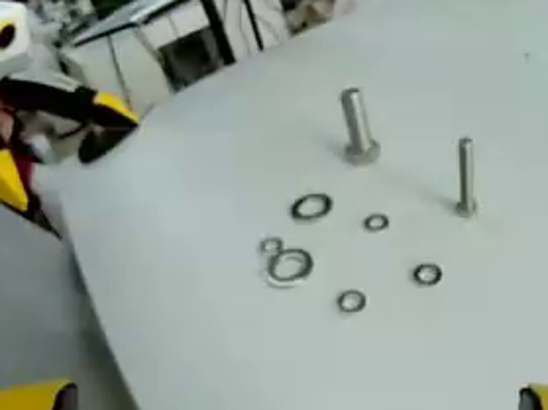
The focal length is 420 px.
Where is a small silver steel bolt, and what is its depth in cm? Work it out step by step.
Pixel: (362, 152)
Edges: (356, 88), (363, 164)
Size in pixels = sqrt((363 - 356)^2 + (164 - 88)^2) = 76 px
Actual size ≈ 6.7 cm
Distance = focal length * actual size / size in pixels = 420 * 6.7 / 76 = 37.0 cm
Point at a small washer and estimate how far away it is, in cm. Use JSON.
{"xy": [309, 206], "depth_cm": 34.1}
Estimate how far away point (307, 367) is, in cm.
22.3
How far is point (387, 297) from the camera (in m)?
0.246
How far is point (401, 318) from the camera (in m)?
0.231
